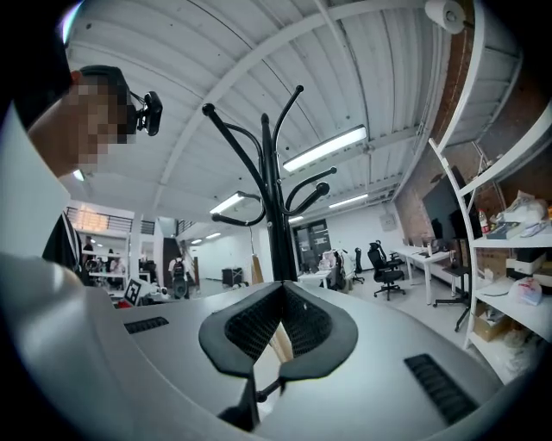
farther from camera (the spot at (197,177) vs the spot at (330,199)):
The spot at (330,199)
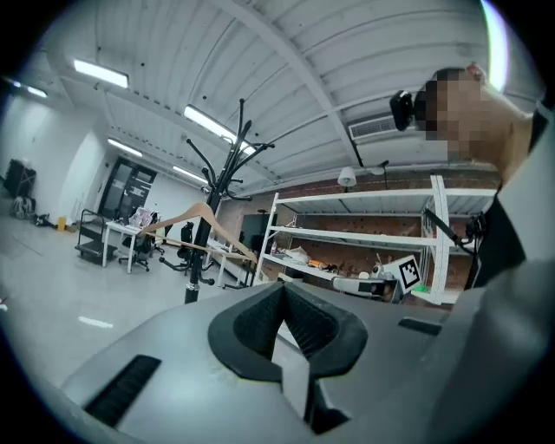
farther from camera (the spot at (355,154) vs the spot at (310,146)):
The spot at (310,146)
